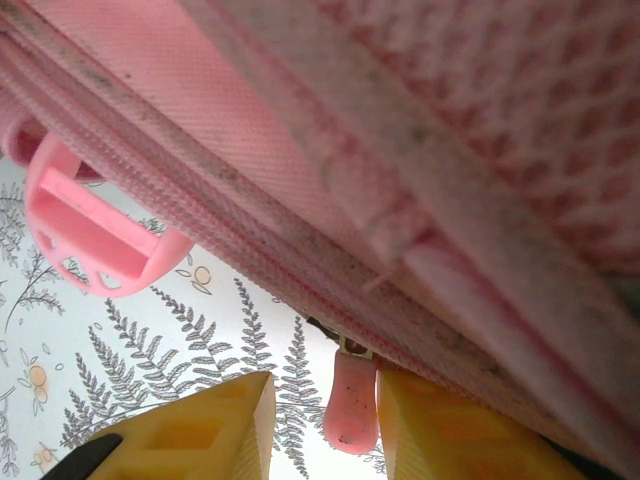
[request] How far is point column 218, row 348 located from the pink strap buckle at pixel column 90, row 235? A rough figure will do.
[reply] 8 centimeters
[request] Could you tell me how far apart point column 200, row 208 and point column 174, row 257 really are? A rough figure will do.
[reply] 2 centimeters
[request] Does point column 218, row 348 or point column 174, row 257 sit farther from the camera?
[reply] point column 218, row 348
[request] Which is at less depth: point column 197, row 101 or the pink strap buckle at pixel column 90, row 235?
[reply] point column 197, row 101
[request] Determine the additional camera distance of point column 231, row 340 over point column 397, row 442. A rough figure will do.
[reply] 8 centimeters
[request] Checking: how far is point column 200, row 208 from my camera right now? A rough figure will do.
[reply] 7 centimeters
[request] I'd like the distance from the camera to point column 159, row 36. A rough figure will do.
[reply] 6 centimeters
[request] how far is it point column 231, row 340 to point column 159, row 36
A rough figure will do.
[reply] 12 centimeters
